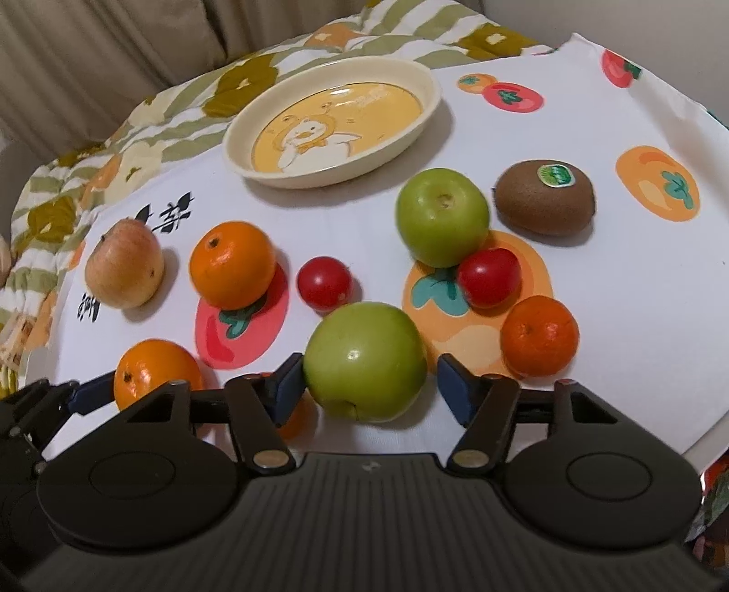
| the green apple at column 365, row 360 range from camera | 117 mm |
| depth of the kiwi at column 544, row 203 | 167 mm |
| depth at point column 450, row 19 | 747 mm |
